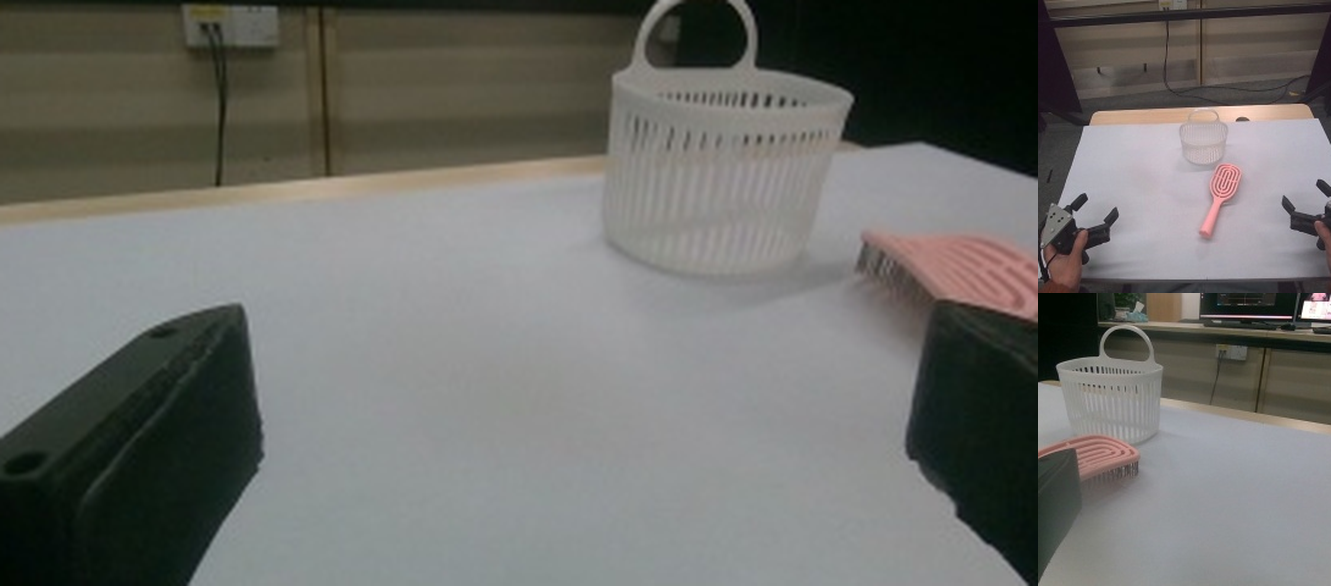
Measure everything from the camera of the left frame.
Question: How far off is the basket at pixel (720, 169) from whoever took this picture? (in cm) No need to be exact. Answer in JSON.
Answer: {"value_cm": 35}

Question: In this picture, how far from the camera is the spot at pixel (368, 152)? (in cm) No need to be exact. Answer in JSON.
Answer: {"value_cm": 155}

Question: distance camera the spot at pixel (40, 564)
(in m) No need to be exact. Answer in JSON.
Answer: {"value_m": 0.06}

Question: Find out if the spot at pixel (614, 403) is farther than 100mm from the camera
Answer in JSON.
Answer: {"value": true}

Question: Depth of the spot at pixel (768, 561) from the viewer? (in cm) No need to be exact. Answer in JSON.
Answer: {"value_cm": 21}

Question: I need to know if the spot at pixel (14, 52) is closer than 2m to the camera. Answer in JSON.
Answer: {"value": true}

